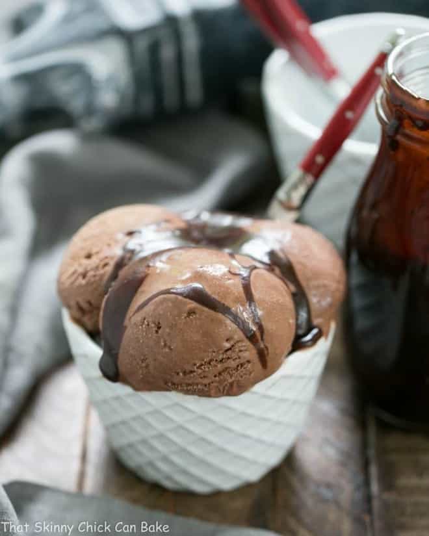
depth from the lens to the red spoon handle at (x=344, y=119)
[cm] Approximately 45.4 centimeters.
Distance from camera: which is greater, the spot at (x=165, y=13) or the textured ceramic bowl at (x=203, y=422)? The spot at (x=165, y=13).
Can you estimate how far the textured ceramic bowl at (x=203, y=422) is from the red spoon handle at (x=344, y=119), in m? Approximately 0.123 meters.
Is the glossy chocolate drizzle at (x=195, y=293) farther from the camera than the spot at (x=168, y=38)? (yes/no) No.
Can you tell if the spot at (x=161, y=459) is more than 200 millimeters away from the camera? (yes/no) Yes.
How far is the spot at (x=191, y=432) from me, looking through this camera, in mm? Approximately 434 millimeters.
